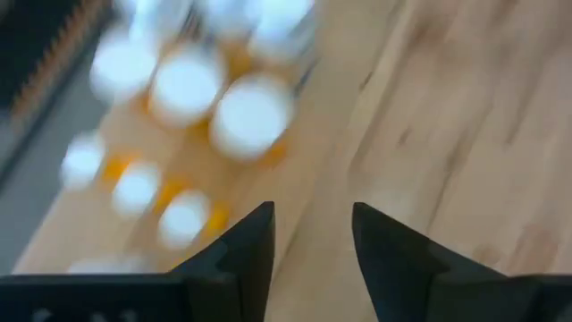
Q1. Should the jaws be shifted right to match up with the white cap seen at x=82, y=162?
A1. No

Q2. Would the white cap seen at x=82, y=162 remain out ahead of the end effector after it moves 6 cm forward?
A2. Yes

